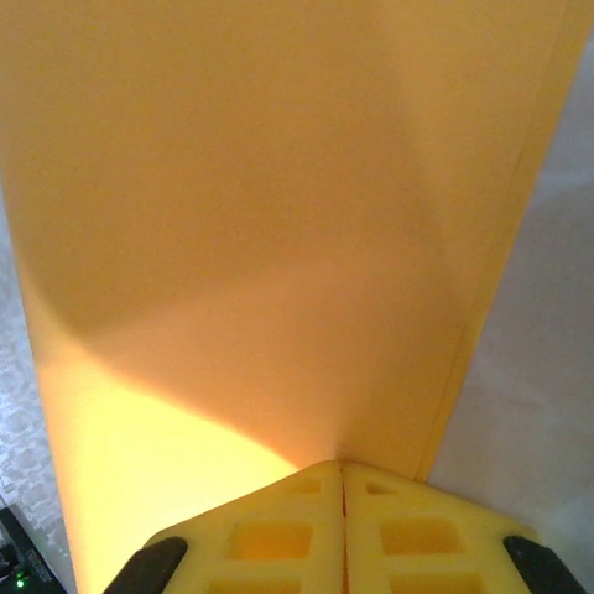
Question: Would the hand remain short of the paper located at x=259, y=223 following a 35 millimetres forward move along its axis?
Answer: no

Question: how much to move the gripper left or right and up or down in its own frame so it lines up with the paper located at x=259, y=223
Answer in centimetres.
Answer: You'd move 1.6 centimetres left and 4.8 centimetres up.

